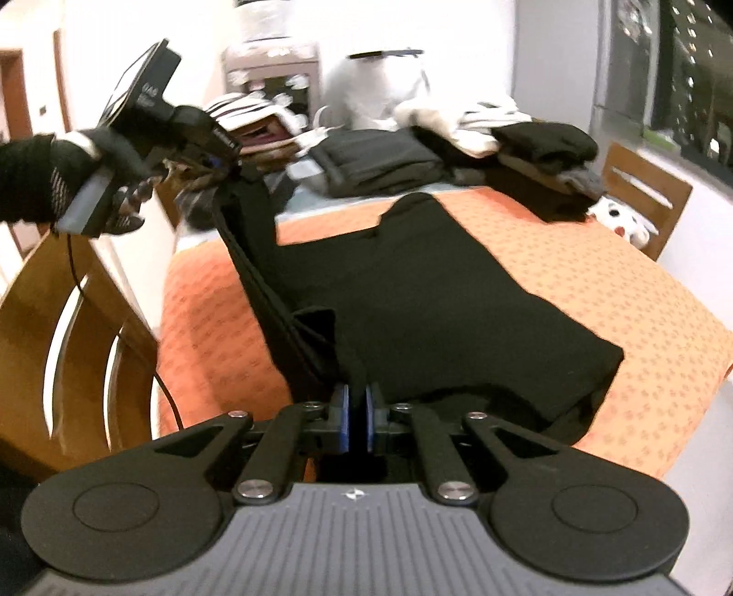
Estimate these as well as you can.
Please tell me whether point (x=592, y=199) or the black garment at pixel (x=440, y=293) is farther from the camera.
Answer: point (x=592, y=199)
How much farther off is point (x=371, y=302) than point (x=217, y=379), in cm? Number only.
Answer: 6.4
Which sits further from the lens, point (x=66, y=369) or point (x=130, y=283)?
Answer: point (x=130, y=283)
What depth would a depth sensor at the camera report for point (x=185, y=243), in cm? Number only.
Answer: 50.6
